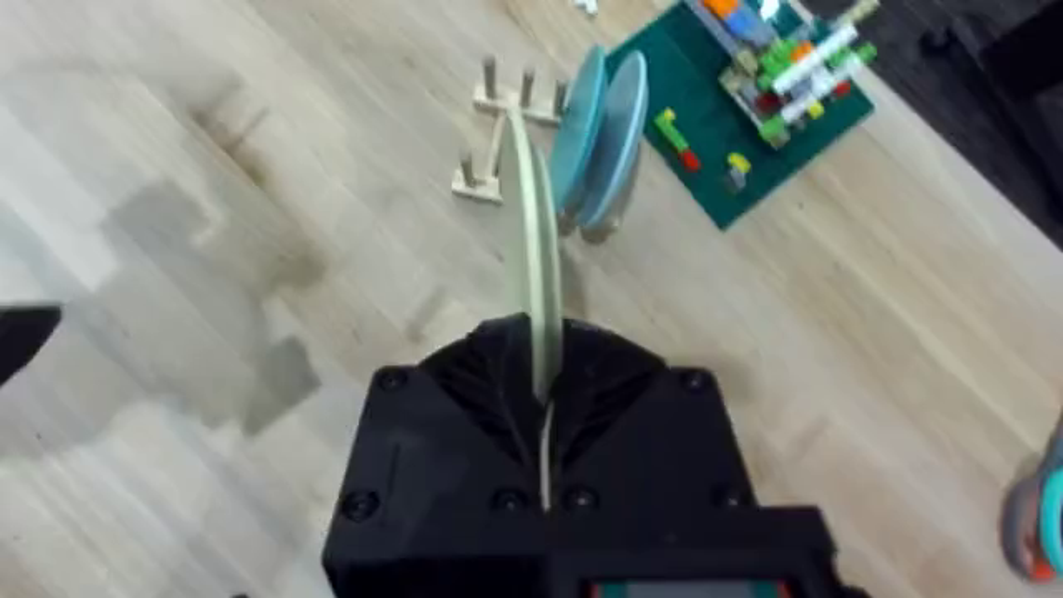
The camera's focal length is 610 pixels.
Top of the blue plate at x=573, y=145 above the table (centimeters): 11.8
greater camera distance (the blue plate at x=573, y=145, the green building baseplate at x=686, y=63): green building baseplate
